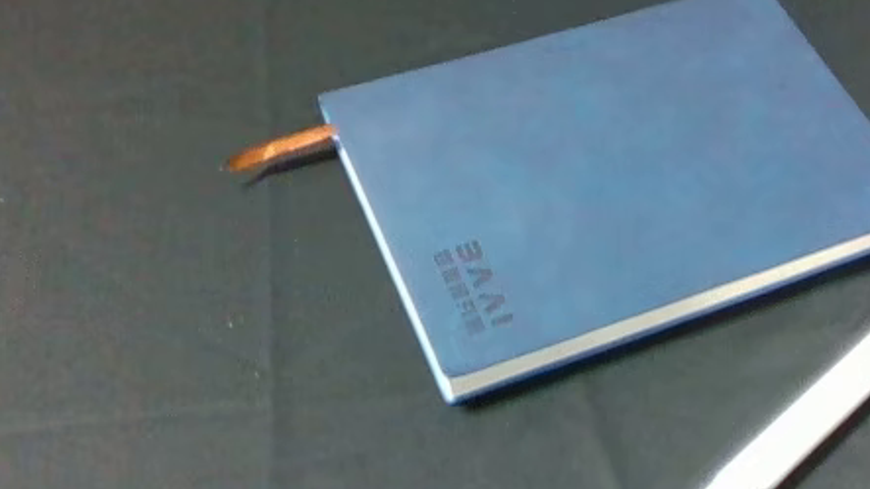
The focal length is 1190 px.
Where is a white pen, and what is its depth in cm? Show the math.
Position in the image: (821, 409)
Endpoints: (789, 405), (823, 441)
Apparent size = √((823 - 789)² + (441 - 405)²) = 50 px
Real size ≈ 1.7 cm
Depth = focal length × real size / apparent size = 1190 × 1.7 / 50 = 40.5 cm
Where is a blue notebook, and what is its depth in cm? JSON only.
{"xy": [582, 189], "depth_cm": 46.6}
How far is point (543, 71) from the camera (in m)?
0.504
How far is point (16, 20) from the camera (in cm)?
53.3
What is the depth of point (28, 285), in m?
0.451
